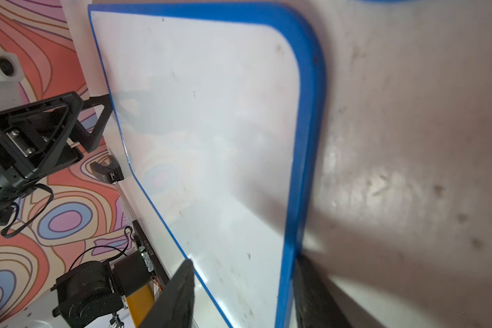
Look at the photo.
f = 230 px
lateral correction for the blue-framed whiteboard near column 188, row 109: Left.
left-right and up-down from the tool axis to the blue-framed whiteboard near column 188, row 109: 0.032 metres left, 0.045 metres up.
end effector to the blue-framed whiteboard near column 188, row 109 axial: 0.057 metres.
